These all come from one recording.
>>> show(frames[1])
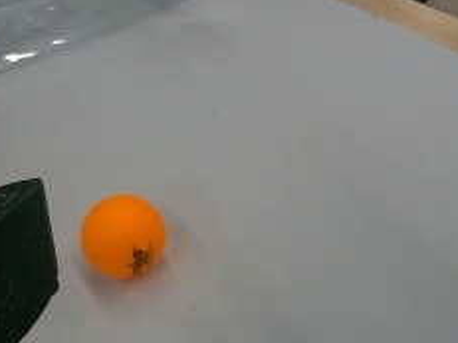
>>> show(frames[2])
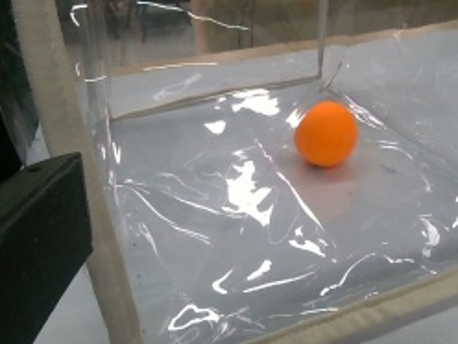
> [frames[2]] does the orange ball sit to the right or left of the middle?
right
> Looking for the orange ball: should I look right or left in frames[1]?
left
